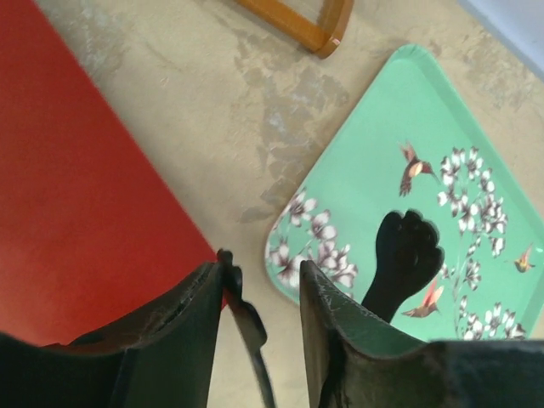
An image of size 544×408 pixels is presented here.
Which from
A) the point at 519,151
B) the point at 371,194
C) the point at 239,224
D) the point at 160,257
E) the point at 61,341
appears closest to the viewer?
the point at 61,341

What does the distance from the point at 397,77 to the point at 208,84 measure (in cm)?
21.7

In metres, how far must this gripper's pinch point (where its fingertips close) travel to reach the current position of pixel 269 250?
0.19

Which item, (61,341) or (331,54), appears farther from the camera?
(331,54)

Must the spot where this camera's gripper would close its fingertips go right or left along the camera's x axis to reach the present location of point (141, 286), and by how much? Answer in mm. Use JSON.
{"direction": "left", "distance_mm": 71}

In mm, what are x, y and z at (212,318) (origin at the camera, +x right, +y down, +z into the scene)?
(-19, 38, 120)

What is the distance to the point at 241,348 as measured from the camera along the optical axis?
338mm

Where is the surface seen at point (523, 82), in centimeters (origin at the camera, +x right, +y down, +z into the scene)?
(36.3, -17.6, 51.8)

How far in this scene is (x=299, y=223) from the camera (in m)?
0.35

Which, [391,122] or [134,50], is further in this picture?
[391,122]

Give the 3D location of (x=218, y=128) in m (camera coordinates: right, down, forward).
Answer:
(-0.046, -0.065, 0.318)

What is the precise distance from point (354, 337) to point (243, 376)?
302mm

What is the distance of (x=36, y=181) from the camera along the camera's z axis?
0.18 meters

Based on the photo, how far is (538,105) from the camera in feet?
1.77

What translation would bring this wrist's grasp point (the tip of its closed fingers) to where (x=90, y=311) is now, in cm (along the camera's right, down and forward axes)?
(-9.1, 3.1, 4.5)

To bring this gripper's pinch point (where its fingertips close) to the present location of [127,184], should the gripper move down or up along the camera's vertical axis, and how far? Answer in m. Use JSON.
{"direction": "up", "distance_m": 0.037}

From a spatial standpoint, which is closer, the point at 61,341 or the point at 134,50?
the point at 61,341

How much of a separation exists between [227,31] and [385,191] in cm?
22.9

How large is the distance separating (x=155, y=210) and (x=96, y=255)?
42 millimetres

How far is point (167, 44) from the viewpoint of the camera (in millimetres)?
296

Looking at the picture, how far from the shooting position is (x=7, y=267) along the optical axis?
0.17m

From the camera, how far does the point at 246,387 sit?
34.1 cm

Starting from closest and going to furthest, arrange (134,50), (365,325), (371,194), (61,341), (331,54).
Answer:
1. (365,325)
2. (61,341)
3. (134,50)
4. (331,54)
5. (371,194)

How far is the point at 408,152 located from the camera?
415mm

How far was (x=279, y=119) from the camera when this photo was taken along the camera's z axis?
344mm

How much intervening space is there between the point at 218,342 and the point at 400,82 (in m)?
0.33

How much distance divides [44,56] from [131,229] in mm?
102
